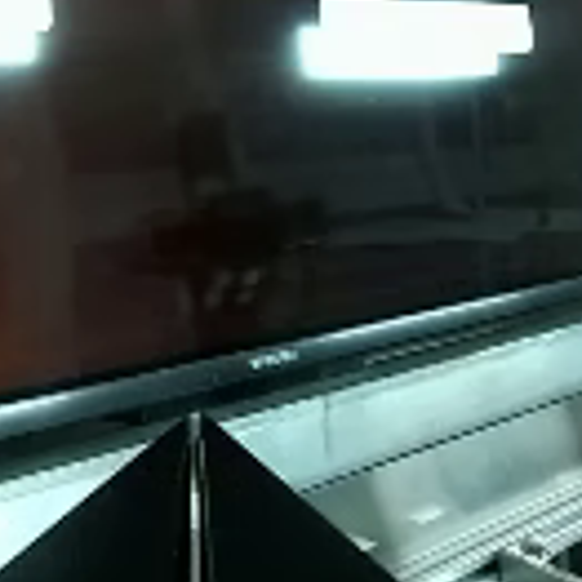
> Guess how far point 264,259 is from the lens.
47.8cm from the camera.
> What is the distance between the camera and point 486,402?
It's about 56.8cm away.
> What is the depth value of point 33,299?
It's 39.3cm away.
> Please tell me whether point 11,6 or point 482,28 is farther from the camera.
The more distant is point 482,28.
> is point 393,348 further away than 100cm from cam
No
> Quick one: depth of point 162,233?
Point 162,233 sits about 43.6cm away.
> If I drew a straight line from point 486,402 to point 33,299, how long would it be?
Looks like 26.9cm.
